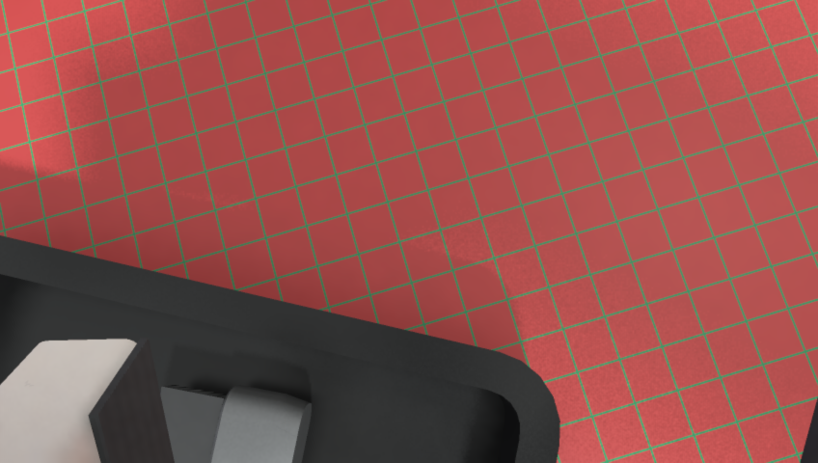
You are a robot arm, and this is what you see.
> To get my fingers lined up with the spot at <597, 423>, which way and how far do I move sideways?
right: 3.5cm
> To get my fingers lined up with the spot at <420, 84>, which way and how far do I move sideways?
left: 0.7cm
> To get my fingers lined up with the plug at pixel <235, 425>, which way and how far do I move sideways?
left: 4.8cm
